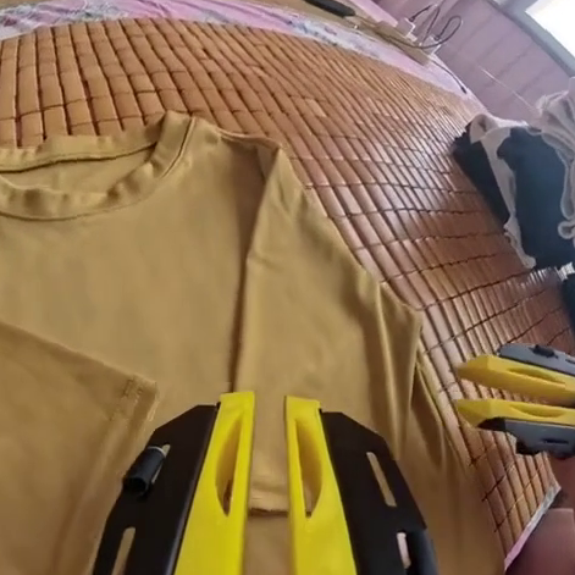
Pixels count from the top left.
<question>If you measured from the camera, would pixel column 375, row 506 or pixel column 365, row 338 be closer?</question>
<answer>pixel column 375, row 506</answer>
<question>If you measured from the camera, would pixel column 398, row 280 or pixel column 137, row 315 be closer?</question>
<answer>pixel column 137, row 315</answer>
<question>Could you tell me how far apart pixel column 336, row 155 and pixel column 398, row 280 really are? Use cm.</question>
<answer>approximately 18.5cm</answer>
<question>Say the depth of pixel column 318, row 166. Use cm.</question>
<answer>approximately 41.3cm</answer>
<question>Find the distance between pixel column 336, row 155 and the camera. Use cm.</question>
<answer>approximately 44.3cm</answer>
